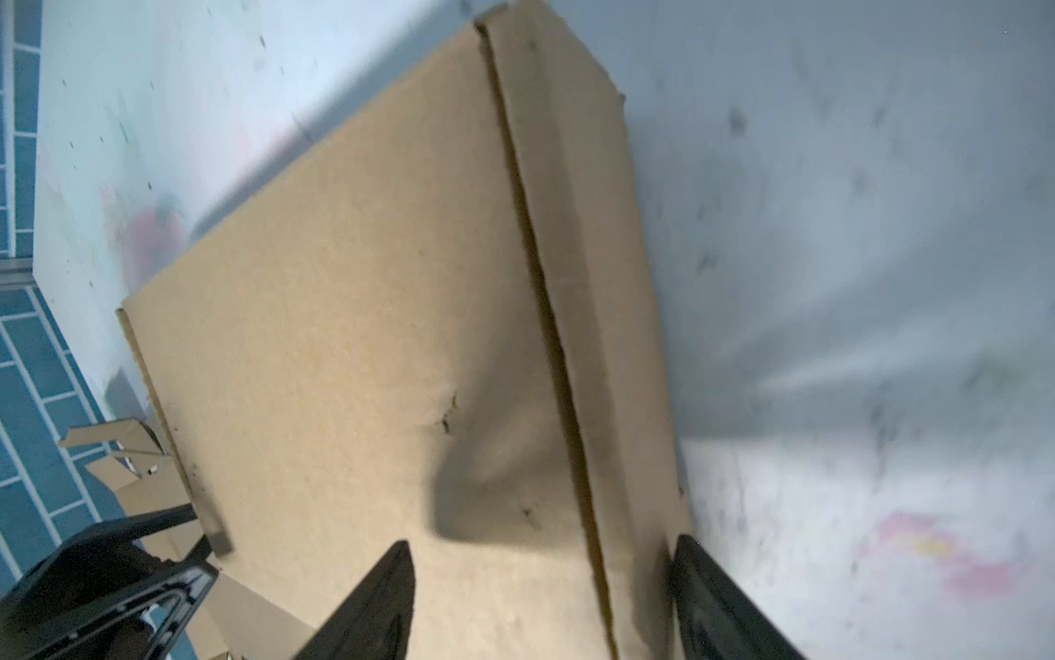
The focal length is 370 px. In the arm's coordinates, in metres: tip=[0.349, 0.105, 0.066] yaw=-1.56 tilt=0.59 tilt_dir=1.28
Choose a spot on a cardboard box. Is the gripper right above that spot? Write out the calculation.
Cardboard box: at (498, 462)
Where the gripper would land: (532, 558)
Gap right in the picture ≈ -0.006 m
Gap up in the picture ≈ 0.027 m
Picture right, in the arm's axes = (cos(yaw), sin(yaw)) = (cos(-1.56), sin(-1.56)) = (0.011, -1.000)
Picture up, in the arm's axes = (-sin(yaw), cos(yaw)) = (1.000, 0.011)
Move = gap right × picture right + gap up × picture up = -0.006 × (0.011, -1.000) + 0.027 × (1.000, 0.011) = (0.027, 0.006) m
New position = tip + move = (0.349, 0.105) + (0.027, 0.006) = (0.376, 0.111) m
Length of the move = √(0.027² + 0.006²) = 0.028 m
Lined up (within 0.02 m)? 0.028 ≥ 0.02, so no
